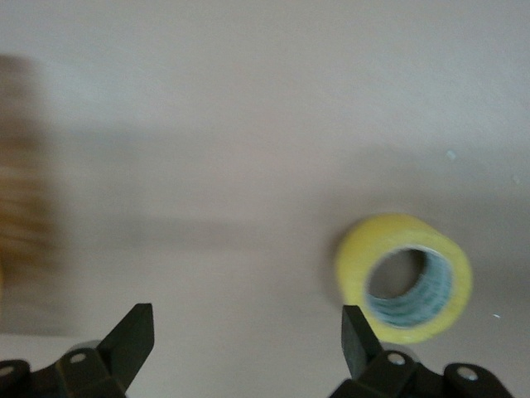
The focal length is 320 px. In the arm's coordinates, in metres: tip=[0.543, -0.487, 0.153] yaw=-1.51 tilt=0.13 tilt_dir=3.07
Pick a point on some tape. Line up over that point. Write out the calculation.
Tape: at (405, 279)
Going straight down, the gripper lands at: (259, 231)
Error right in the picture ≈ 0.146 m
Error up in the picture ≈ -0.052 m
Picture right, in the arm's axes = (cos(yaw), sin(yaw)) = (cos(-1.51), sin(-1.51)) = (0.061, -0.998)
Picture up, in the arm's axes = (-sin(yaw), cos(yaw)) = (0.998, 0.061)
Move = error right × picture right + error up × picture up = 0.146 × (0.061, -0.998) + (-0.052) × (0.998, 0.061) = (-0.043, -0.149) m
Goal = tip + move = (0.543, -0.487) + (-0.043, -0.149) = (0.500, -0.636) m
Distance to move = √((-0.043)² + (-0.149)²) = 0.155 m
Already lined up (within 0.02 m)? 0.155 ≥ 0.02, so no
